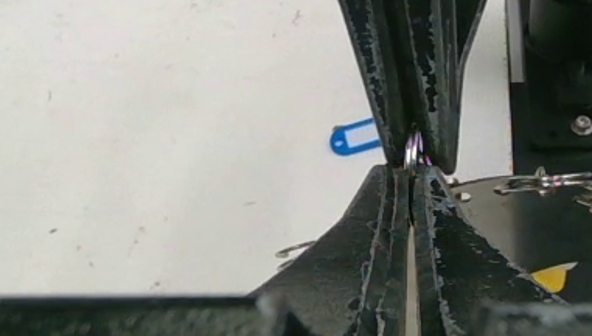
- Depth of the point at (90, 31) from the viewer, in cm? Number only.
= 57.7
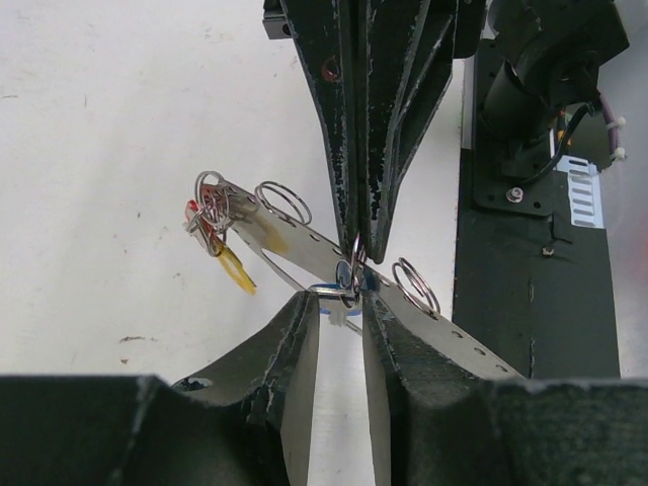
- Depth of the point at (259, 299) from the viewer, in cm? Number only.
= 33.7
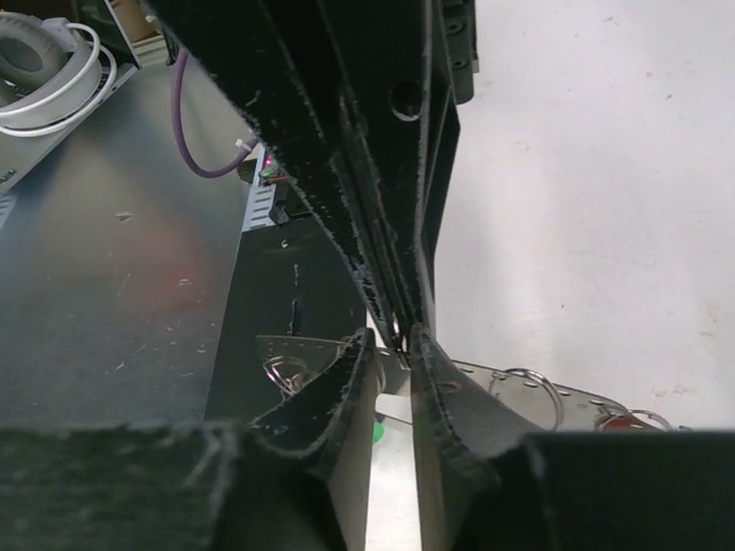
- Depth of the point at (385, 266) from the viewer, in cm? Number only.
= 14.2
